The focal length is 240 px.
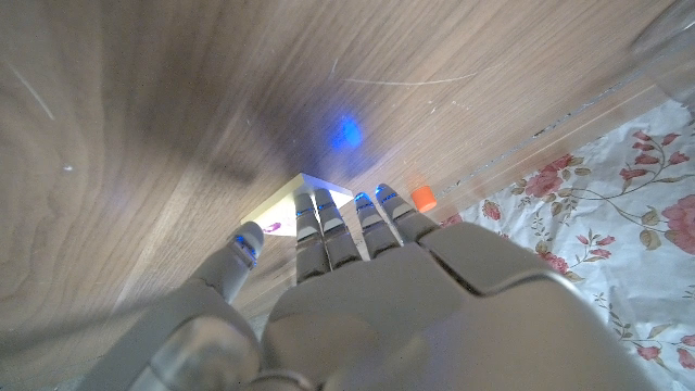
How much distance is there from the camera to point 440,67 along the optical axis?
0.471 feet

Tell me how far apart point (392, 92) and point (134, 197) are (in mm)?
164

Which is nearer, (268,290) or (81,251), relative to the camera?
(81,251)

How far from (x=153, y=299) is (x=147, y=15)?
346 millimetres

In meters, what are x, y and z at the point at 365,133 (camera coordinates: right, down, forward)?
(0.016, -0.044, 0.172)

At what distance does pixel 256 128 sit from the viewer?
13.3 centimetres

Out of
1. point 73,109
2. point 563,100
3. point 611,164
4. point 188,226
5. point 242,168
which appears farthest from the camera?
point 611,164

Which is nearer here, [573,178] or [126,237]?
[126,237]

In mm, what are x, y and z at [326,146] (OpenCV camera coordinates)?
(-11, -35, 169)

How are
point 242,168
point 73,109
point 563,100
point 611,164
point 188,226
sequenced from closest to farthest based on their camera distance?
point 73,109
point 242,168
point 188,226
point 563,100
point 611,164

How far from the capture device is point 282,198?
192 millimetres

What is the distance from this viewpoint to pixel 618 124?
423 mm

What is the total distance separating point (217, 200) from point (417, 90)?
154mm

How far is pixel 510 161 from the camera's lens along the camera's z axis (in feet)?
1.244

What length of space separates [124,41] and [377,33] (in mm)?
95

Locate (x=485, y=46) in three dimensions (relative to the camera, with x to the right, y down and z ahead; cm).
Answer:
(8.4, -8.3, 14.2)

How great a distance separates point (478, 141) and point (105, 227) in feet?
1.071

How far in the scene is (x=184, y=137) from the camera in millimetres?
121

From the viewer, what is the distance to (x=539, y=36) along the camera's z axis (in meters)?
0.151

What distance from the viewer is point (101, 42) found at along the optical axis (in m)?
0.079

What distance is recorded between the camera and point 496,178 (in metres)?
0.448

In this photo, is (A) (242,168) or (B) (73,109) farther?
(A) (242,168)

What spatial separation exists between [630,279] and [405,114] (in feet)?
1.720
